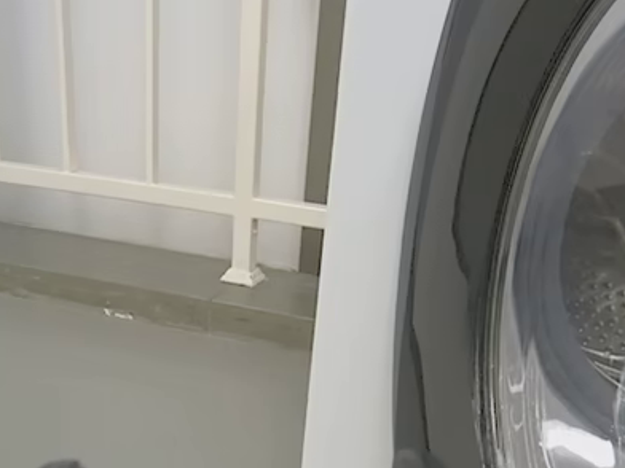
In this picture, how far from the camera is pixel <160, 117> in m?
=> 1.34 m
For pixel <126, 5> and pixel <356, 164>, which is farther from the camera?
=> pixel <126, 5>
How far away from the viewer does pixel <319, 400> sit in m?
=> 0.55 m
